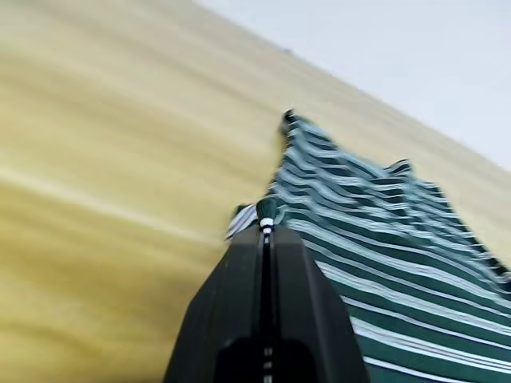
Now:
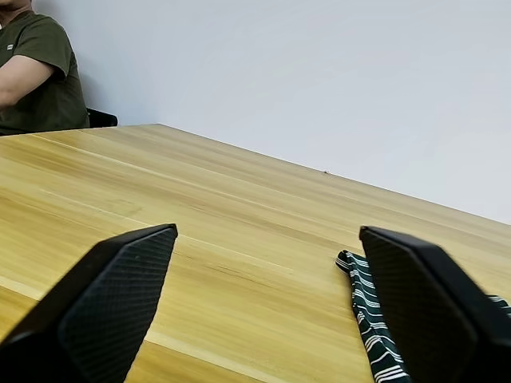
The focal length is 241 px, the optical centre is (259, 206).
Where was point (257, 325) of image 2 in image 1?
[149, 168]
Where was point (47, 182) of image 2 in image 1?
out of view
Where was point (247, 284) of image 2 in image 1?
[146, 125]
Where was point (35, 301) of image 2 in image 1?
out of view
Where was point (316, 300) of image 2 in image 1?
[240, 157]
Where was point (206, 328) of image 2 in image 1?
[62, 160]
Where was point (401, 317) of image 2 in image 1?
on the gripper
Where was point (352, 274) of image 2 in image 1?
[291, 134]
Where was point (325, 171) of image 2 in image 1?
[287, 50]
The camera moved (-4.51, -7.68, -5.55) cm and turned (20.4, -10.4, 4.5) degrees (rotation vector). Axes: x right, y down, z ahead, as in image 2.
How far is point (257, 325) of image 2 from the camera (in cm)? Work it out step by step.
Match in image 1: (149, 168)
Lens distortion: small
With the camera's turn undone = (149, 168) rotated by (-20.4, 10.4, -4.5) degrees = (198, 261)
Disparity in y = 261 - 325 = -64 px
Pixels from centre = 261 - 206 = 55 px
Depth = (focal length · move down - pixels from centre · move ahead) / disparity = (241 · (-7.68) - 55 · (-5.55)) / (-64) = (-1850.88 - (-305.25)) / (-64) = -1545.63 / (-64) = 24.2 cm
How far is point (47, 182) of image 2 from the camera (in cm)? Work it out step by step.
Match in image 1: out of view, so can't triangulate
Depth by eye ≈ 36.5 cm
